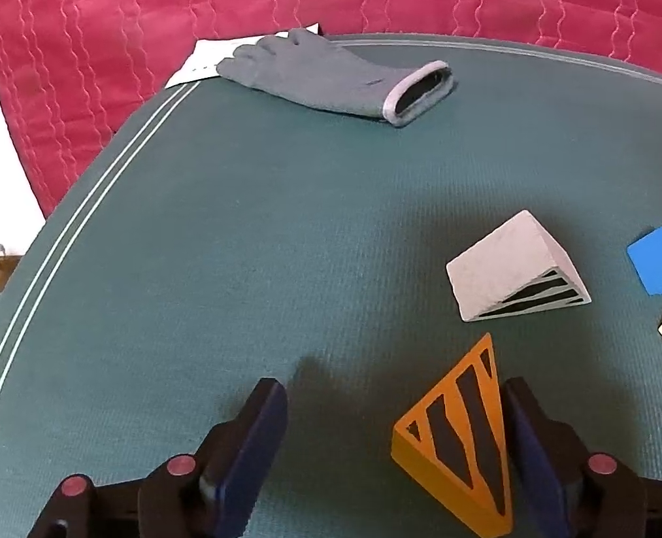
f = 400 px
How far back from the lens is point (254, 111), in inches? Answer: Around 11.2 in.
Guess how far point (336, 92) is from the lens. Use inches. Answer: That's 10.0 in.
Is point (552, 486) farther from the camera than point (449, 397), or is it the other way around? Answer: It would be point (449, 397).
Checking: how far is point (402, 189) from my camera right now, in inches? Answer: It's 7.9 in away.
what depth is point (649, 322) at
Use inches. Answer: 5.2 in or so.
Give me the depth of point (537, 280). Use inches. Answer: Maybe 5.0 in.
